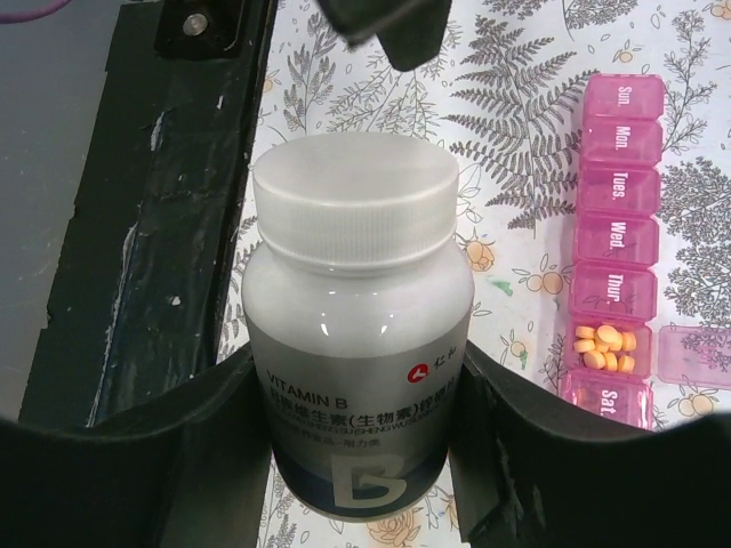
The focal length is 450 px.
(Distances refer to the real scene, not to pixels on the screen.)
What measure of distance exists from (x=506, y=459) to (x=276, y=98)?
300 mm

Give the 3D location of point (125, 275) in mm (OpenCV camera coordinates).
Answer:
(-163, -2, 301)

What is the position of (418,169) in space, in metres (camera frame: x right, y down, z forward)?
(0.009, -0.020, 0.080)

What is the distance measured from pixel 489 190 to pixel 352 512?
21.5 centimetres

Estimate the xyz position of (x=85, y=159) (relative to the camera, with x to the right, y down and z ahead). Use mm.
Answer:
(-210, -90, 332)

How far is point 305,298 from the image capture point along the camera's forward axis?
8.1cm

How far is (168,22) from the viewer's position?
34.9 centimetres

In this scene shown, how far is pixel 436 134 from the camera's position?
288mm

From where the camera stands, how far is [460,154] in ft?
0.93

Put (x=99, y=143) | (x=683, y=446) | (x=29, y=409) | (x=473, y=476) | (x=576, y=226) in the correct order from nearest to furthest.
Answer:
(x=683, y=446) → (x=473, y=476) → (x=576, y=226) → (x=29, y=409) → (x=99, y=143)

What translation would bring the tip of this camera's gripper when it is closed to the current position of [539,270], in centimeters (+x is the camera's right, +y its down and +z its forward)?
(10.1, -2.4, 10.7)

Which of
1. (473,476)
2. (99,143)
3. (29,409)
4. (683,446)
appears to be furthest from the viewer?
(99,143)

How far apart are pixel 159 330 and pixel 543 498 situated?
0.28 meters

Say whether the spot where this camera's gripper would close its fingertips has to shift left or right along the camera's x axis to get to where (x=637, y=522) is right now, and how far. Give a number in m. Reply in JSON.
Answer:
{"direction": "right", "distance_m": 0.029}

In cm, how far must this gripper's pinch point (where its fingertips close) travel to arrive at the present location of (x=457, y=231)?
14.2

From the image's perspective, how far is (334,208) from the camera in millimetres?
70

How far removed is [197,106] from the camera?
12.95 inches

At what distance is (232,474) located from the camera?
0.300ft

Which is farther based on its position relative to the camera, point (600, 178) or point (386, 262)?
point (600, 178)

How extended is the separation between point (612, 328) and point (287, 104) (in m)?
0.25

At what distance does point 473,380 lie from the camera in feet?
0.33

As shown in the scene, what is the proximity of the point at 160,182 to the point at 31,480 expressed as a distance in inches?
12.20

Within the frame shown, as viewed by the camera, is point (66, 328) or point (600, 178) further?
point (66, 328)

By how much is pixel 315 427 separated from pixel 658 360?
0.22 metres

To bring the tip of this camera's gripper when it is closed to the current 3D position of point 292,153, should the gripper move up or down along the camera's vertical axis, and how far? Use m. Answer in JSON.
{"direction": "up", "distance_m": 0.044}

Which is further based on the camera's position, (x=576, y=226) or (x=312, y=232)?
(x=576, y=226)

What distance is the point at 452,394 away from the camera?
10.5 cm
